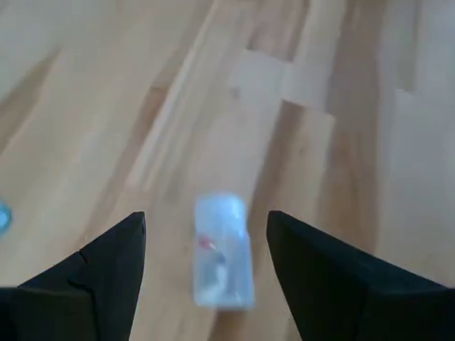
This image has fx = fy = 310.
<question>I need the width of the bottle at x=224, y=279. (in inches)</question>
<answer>1.4</answer>
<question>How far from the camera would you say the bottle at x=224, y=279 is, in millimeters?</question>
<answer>179</answer>
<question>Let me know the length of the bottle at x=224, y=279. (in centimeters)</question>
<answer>6.9</answer>
